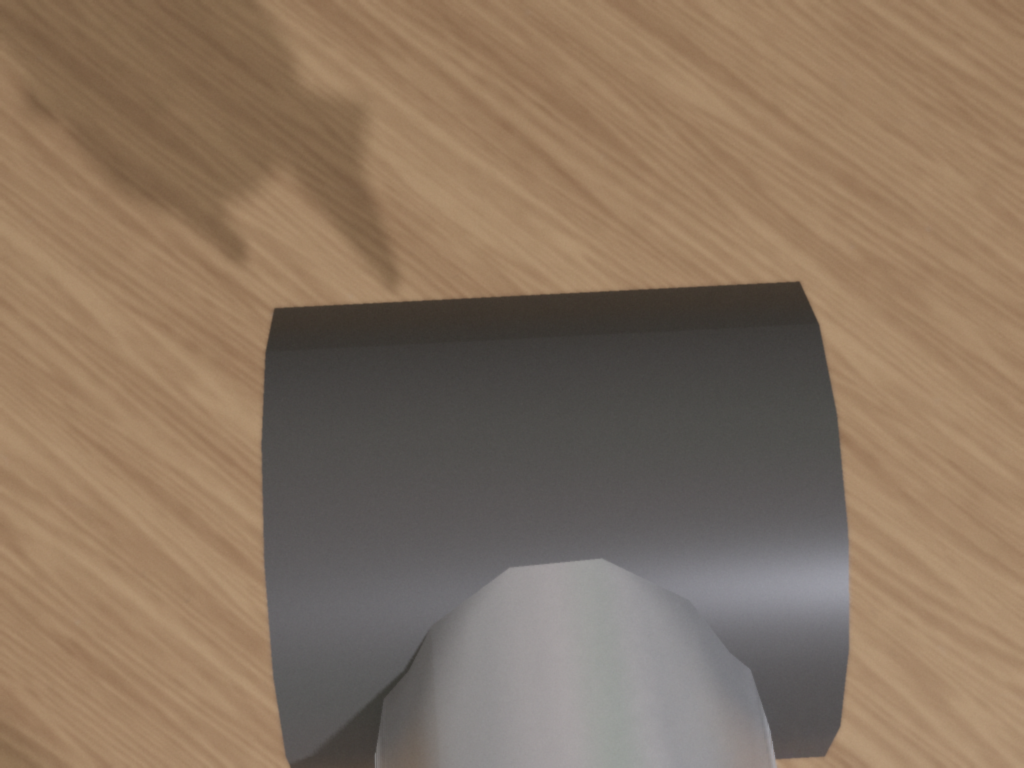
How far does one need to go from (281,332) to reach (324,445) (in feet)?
0.072

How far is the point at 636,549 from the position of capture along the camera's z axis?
0.233 meters

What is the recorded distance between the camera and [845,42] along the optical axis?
837 millimetres

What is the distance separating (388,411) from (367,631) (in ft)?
0.090

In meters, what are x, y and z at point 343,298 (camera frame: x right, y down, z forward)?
(-0.072, -0.036, 0.809)

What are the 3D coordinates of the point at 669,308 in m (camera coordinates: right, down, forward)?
(0.021, -0.010, 0.253)

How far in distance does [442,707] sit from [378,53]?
0.637 metres

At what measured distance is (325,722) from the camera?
0.241 meters

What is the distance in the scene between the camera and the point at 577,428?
23.6cm

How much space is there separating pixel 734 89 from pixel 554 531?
0.623 metres

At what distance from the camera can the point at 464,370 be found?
0.243 meters

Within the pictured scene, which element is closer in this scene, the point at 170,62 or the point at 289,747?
the point at 289,747

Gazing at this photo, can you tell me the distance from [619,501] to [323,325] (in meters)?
0.048

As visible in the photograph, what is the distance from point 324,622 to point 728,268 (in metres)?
0.594

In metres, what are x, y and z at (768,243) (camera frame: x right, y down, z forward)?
(0.110, -0.060, 0.815)

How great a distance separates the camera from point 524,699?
22.2 cm

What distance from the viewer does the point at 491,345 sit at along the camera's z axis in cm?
24.5

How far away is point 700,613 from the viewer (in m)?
0.235

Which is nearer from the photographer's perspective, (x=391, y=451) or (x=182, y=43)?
(x=391, y=451)

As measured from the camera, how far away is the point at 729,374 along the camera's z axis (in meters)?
0.241
